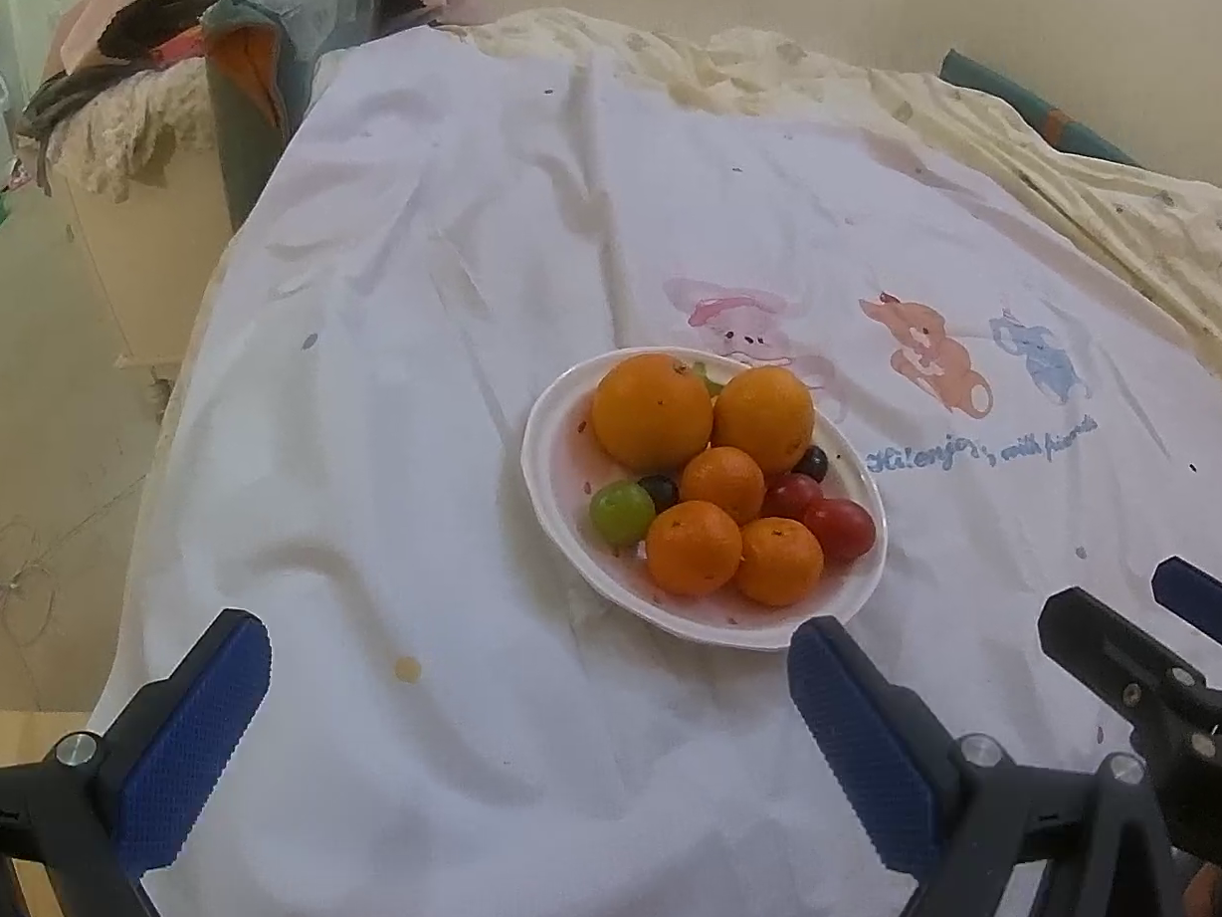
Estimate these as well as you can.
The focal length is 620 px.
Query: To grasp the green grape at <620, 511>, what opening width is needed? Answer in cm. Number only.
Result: 2.9
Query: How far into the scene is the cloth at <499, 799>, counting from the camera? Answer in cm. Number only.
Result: 19.3
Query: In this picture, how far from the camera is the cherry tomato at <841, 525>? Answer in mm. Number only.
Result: 270
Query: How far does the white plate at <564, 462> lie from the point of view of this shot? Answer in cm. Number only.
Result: 31.1
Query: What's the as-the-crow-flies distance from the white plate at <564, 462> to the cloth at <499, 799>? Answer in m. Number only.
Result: 0.169
